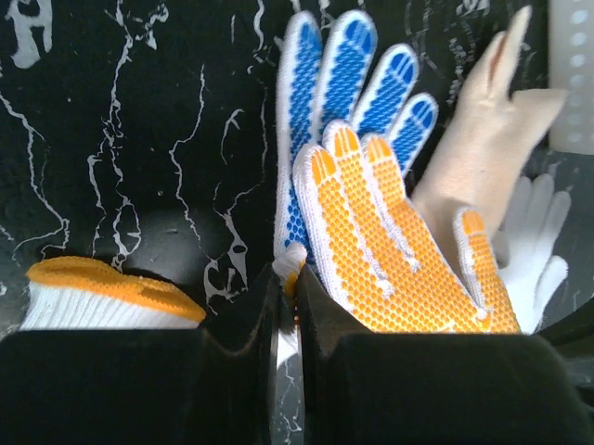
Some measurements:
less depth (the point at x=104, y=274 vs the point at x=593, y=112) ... point at x=104, y=274
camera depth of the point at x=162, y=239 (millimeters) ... 173
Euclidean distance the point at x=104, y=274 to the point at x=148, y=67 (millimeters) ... 91
